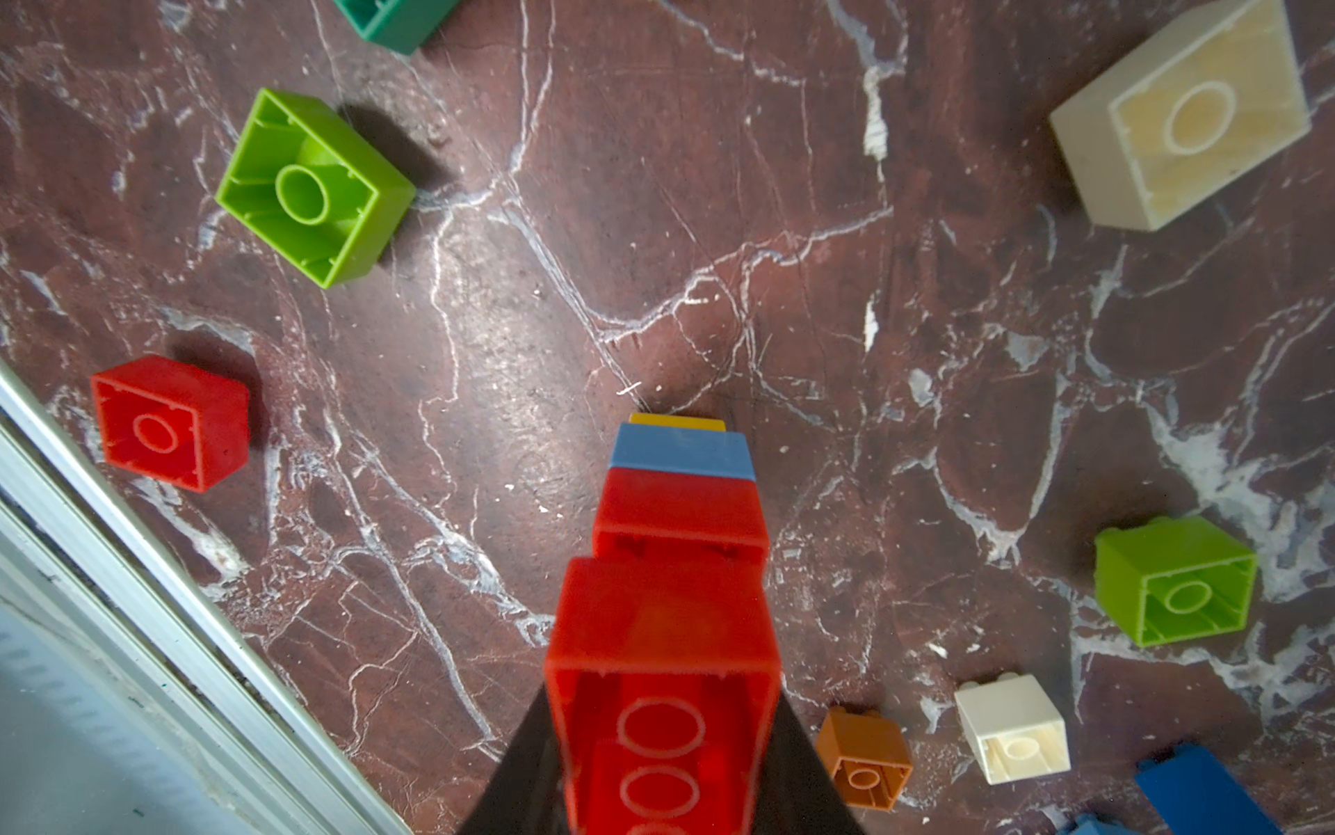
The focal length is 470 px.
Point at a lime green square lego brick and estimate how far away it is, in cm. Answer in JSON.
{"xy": [313, 189], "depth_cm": 12.3}
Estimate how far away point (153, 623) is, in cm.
21.9
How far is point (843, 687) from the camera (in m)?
0.21
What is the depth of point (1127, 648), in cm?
19.6
